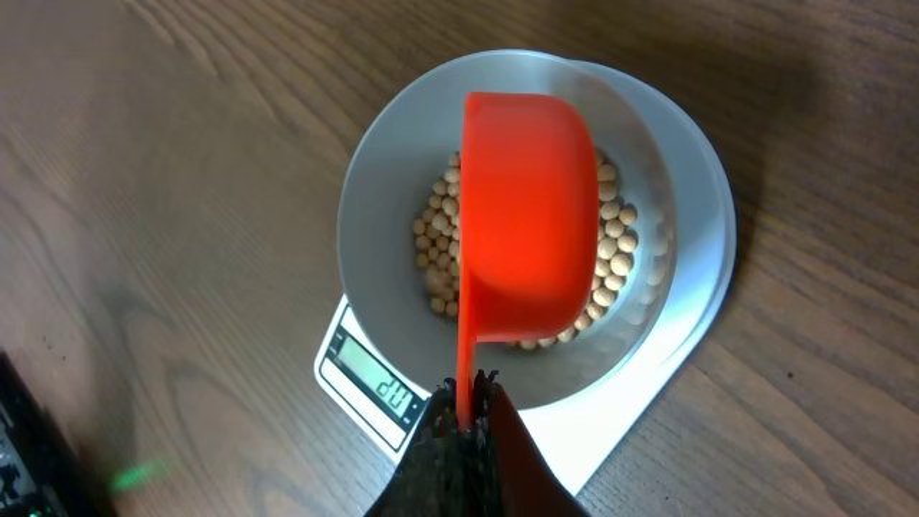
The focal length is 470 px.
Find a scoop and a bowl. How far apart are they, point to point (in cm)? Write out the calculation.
Scoop: pixel (527, 185), depth ≈ 9.3 cm
Bowl: pixel (409, 141), depth ≈ 18.4 cm
Offset in the image plane ≈ 4.5 cm
Depth offset = 18.4 - 9.3 = 9.1 cm
Straight-line distance = √(offset in the image plane² + depth offset²) = √(4.5² + 9.1²) = 10.2 cm
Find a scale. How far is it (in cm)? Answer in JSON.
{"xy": [576, 431], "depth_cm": 20.1}
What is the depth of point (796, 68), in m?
0.18
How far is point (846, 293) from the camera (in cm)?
17.8
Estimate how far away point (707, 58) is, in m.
0.20
